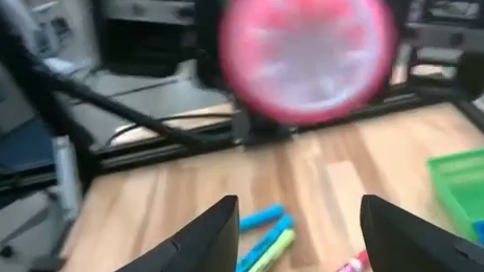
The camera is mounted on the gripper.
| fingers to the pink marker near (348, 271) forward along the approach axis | 23.5 cm. |
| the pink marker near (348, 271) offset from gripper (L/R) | 8.6 cm to the right. |
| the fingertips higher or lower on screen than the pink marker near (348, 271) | Higher. |
